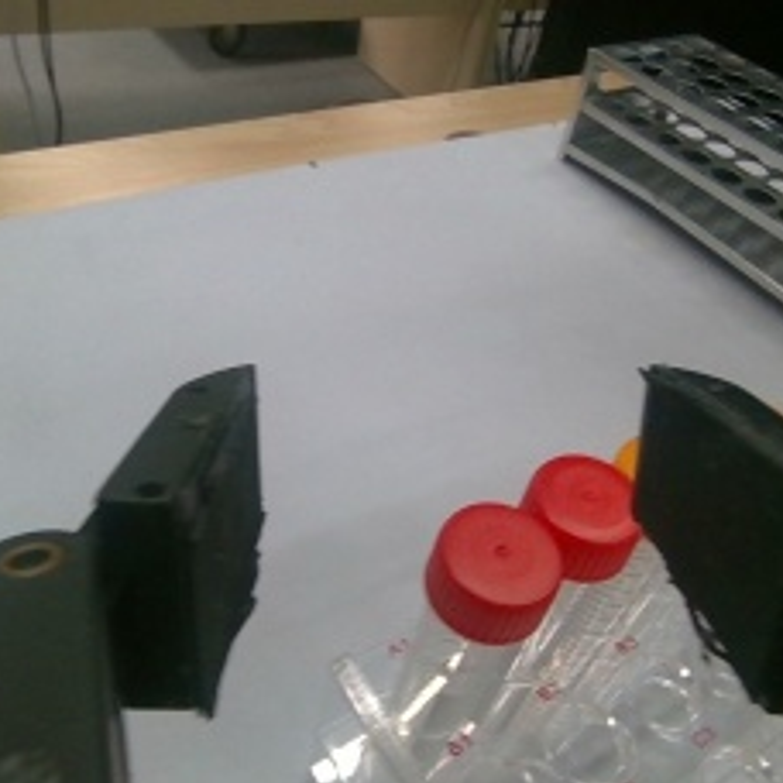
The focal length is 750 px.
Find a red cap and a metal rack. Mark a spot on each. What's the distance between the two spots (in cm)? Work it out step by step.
Red cap: at (492, 571), depth: about 12.1 cm
Metal rack: at (767, 169), depth: about 41.2 cm
Difference in the image plane: about 25.6 cm
Depth difference = 41.2 - 12.1 = 29.1 cm
Distance = sqrt(difference in the image plane^2 + depth difference^2) = sqrt(25.6^2 + 29.1^2) = 38.8 cm
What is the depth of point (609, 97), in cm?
46.4
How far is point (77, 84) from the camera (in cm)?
197.9
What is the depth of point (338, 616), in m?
0.25
